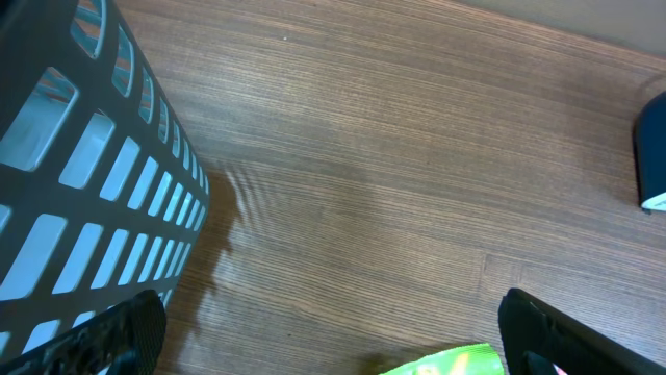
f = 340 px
Q1. the white barcode scanner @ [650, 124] or the grey slotted basket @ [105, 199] closer to fingers
A1. the grey slotted basket

